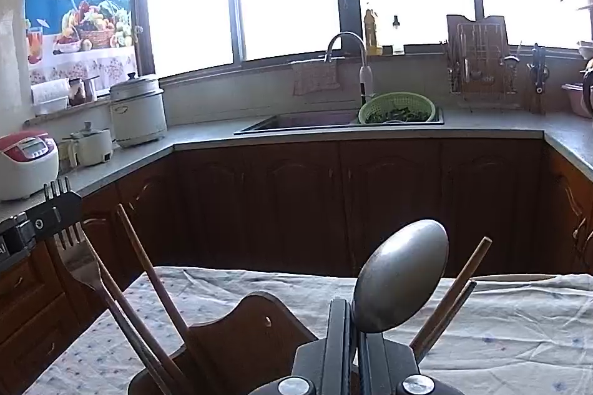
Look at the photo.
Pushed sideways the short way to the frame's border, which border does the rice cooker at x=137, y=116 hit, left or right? Left.
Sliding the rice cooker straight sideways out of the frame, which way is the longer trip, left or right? Right.
